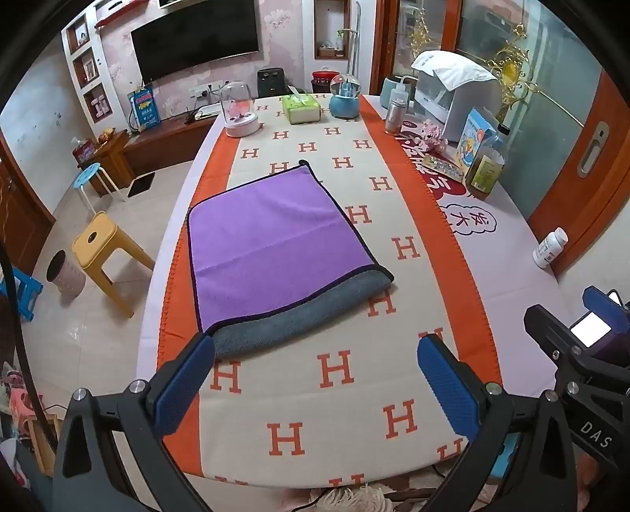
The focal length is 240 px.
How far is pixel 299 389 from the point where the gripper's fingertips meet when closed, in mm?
196

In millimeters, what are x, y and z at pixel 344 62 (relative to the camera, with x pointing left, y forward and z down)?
(-256, 1462, -1690)

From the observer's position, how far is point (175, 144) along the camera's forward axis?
64.92 inches

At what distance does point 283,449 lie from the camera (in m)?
0.24

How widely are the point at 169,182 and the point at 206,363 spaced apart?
2127mm

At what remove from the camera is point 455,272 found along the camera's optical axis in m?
0.37

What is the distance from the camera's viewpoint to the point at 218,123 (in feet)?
2.27

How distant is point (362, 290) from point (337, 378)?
125 millimetres

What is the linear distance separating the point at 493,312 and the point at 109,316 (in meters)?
1.76

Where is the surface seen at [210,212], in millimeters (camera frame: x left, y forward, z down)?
(206, 444, -108)

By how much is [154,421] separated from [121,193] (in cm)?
233.8

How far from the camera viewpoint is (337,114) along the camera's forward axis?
0.66m

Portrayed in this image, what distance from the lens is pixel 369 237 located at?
410 millimetres

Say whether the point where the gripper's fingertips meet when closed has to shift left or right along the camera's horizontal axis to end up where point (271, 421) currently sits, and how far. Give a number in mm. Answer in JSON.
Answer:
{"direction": "left", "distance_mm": 53}

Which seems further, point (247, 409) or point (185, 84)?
point (185, 84)

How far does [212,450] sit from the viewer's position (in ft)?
0.76

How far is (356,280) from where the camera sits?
34.4 cm

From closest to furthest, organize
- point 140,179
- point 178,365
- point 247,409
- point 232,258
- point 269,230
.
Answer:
point 178,365 < point 247,409 < point 232,258 < point 269,230 < point 140,179

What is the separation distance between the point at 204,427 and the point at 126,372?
116.1 cm

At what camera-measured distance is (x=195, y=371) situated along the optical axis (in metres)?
0.09

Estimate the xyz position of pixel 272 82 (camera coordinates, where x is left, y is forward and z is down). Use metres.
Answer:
(0.315, 1.461, -1.428)

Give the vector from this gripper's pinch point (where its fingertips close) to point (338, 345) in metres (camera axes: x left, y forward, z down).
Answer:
(-0.035, 0.184, 0.071)

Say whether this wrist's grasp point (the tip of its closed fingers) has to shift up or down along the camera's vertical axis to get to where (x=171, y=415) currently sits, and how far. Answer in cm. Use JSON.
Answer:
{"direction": "down", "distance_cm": 1.8}

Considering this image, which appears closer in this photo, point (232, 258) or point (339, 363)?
point (339, 363)

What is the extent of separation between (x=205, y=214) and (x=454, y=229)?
1.643 ft

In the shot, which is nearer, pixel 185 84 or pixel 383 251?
pixel 383 251

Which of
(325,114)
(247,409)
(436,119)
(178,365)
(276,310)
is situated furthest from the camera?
(325,114)
